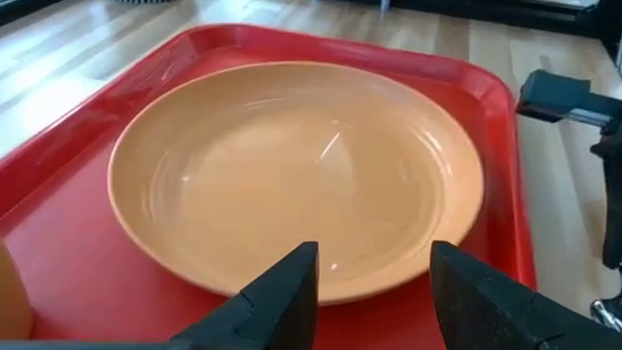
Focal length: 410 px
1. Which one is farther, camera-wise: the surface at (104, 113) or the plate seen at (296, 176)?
The surface at (104, 113).
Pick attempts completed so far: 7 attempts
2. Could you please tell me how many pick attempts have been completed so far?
So far, 7 attempts have been completed.
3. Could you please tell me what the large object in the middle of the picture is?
It is a light orange plate.
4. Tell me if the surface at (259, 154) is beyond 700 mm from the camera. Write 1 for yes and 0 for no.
0
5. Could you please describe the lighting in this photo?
Bright, with some glossy reflections.
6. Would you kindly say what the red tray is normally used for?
It is normally used for carrying or serving food and dishes.
